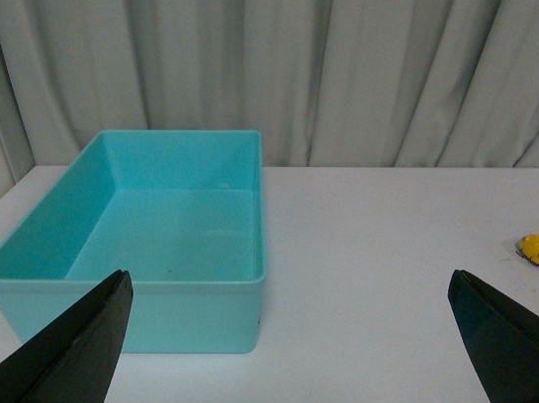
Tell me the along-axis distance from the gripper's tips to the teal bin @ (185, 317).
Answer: 0.156 m
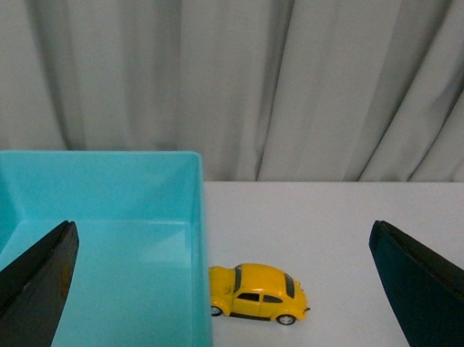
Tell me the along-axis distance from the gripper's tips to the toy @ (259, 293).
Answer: 0.148 m
